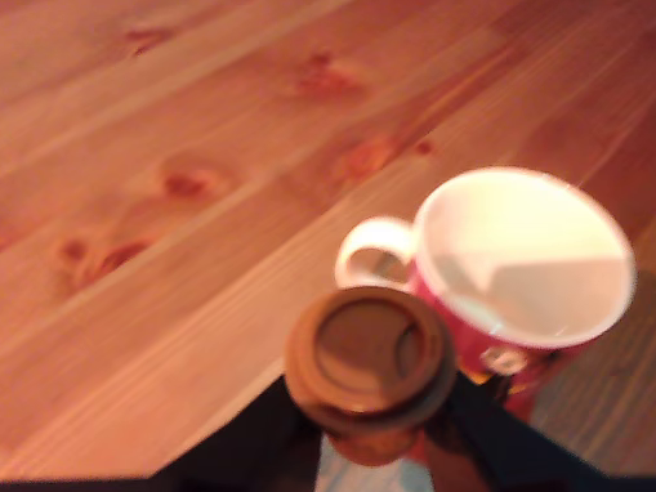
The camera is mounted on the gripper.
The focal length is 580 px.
Pixel column 476, row 415 further away than pixel column 68, row 99?
no

Compute the depth of the brown coffee capsule at column 369, row 359 in camera coordinates. Measure in mm.
102

How far does pixel column 89, row 115 lie from the point of view of this shot in mm?
371

Would you say pixel column 56, row 130 or pixel column 321, row 313 is farther from the camera?
pixel column 56, row 130

What depth does the camera see pixel column 170, row 152 at in mm?
357

Measure the straight-line distance from pixel column 170, row 152 to the brown coffee capsule at column 369, row 359. Measure in mm.
286

Tell me if pixel column 302, row 97 is nearer to the camera than 710 millimetres.
yes

